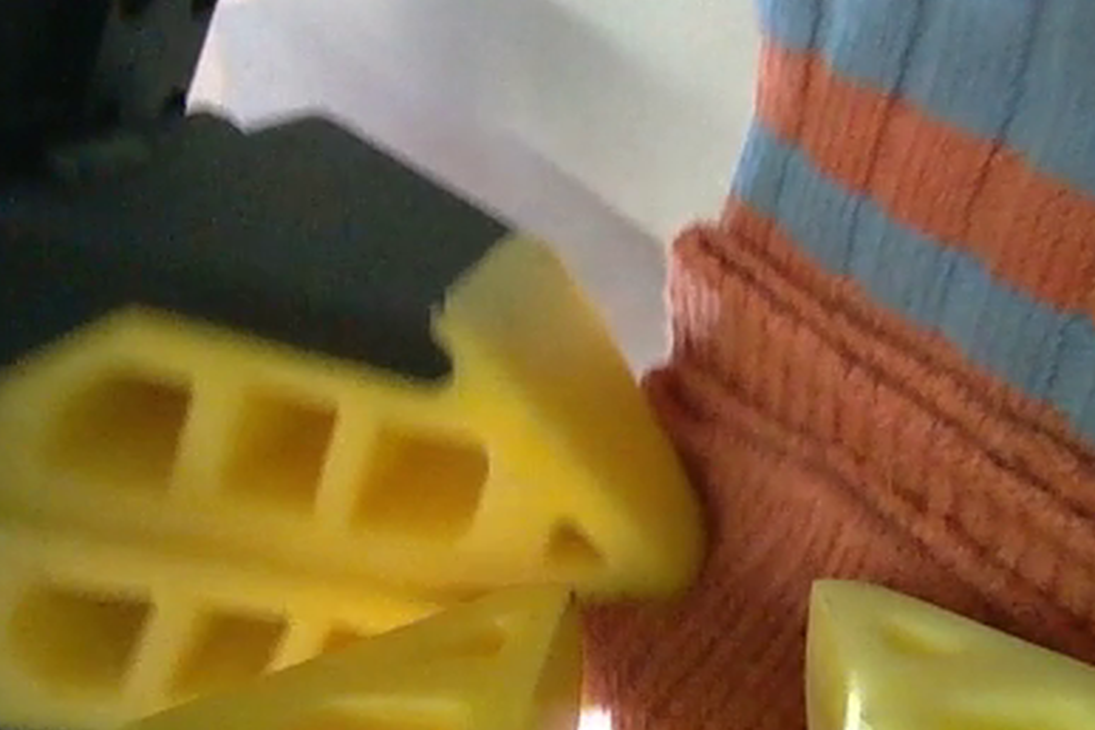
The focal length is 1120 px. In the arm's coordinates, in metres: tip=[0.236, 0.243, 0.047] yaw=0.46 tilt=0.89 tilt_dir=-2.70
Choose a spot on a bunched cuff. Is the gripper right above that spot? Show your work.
Bunched cuff: at (870, 499)
Spot straight below the gripper: (820, 561)
Error right in the image ≈ 0.001 m
Error up in the image ≈ 0.006 m
Image right, in the arm's axes = (cos(yaw), sin(yaw)) = (cos(0.46), sin(0.46)) = (0.896, 0.444)
Image up, in the arm's axes = (-sin(yaw), cos(yaw)) = (-0.444, 0.896)
Move = error right × image right + error up × image up = 0.001 × (0.896, 0.444) + 0.006 × (-0.444, 0.896) = (-0.002, 0.006) m
Target = tip + move = (0.236, 0.243) + (-0.002, 0.006) = (0.234, 0.249) m
Length of the move = √((-0.002)² + 0.006²) = 0.006 m
Lined up (within 0.02 m)? 0.006 < 0.02, so yes
